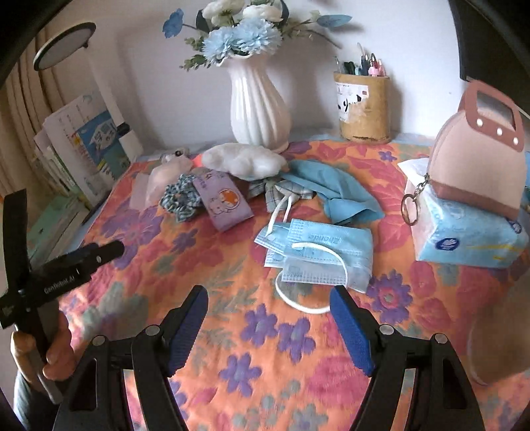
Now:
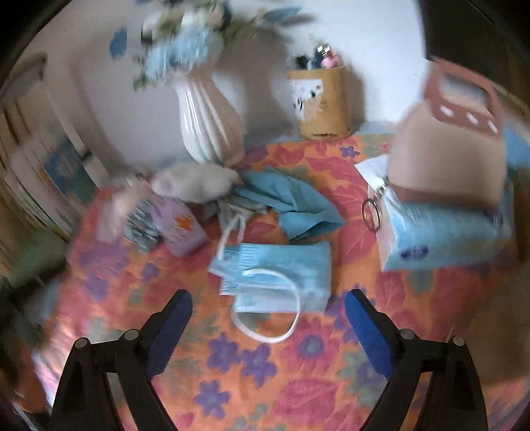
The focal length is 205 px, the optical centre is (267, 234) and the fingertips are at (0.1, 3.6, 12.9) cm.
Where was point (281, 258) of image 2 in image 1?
[329, 236]
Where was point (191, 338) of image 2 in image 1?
[225, 309]
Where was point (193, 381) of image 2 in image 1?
[221, 354]
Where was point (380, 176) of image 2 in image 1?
[420, 174]
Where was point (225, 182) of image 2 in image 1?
[276, 164]
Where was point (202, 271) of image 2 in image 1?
[244, 243]
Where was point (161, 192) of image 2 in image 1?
[210, 165]
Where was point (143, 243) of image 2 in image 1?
[180, 213]
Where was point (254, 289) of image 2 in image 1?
[301, 261]
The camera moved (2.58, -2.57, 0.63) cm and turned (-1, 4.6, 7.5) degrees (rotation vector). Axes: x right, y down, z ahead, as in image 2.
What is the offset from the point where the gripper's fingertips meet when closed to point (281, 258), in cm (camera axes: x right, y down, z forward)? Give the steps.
Match in image 1: (329, 236)
Lens distortion: small
Corrected for the turn = (329, 236) rotated by (1, -4.6, -7.5) degrees = (311, 226)
Disparity in y = 226 − 258 = -32 px
Pixels from centre = 226 − 234 = -8 px
Depth = (focal length × move down − pixels from centre × move ahead) ÷ disparity = (205 × (-2.57) − (-8) × 0.63) ÷ (-32) = (-526.85 − (-5.04)) ÷ (-32) = -521.81 ÷ (-32) = 16.3 cm
Right of the camera = (x − centre x) × depth ÷ focal length = (281 − 267) × 16.3 ÷ 205 = 1.1 cm
Down from the camera = (y − centre y) × depth ÷ focal length = (258 − 234) × 16.3 ÷ 205 = 1.9 cm
From the fingertips = (right, down, depth) − fingertips = (1.1, 1.9, 16.3) − (0.1, 3.6, 12.9) = (1.0, -1.7, 3.4) cm
Between the fingers? no
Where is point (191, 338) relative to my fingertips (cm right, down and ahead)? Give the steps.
Match in image 1: (225, 309)
Lens distortion: too large to triangulate
Depth ≈ 15.0 cm
Right of the camera ≈ -6.4 cm
Down from the camera ≈ 8.8 cm
From the fingertips = (right, down, depth) − fingertips = (-6.4, 8.8, 15.0) − (0.1, 3.6, 12.9) = (-6.5, 5.2, 2.1) cm
Between the fingers? no
